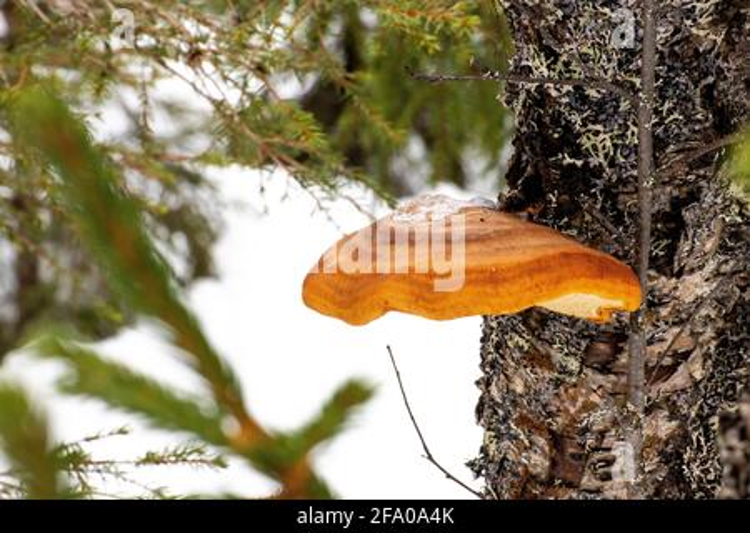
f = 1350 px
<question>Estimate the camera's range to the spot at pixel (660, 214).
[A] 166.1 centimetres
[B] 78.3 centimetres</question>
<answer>B</answer>
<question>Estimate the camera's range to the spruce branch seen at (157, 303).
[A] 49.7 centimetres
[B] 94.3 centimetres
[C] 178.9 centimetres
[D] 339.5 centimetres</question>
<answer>A</answer>
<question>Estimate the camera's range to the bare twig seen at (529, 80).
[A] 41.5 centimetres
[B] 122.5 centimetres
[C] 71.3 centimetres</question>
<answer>C</answer>
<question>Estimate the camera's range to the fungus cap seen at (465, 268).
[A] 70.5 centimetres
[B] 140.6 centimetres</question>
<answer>A</answer>
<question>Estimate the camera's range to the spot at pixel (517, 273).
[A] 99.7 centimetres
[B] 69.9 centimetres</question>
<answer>B</answer>
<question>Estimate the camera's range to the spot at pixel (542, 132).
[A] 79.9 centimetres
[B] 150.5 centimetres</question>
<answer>A</answer>
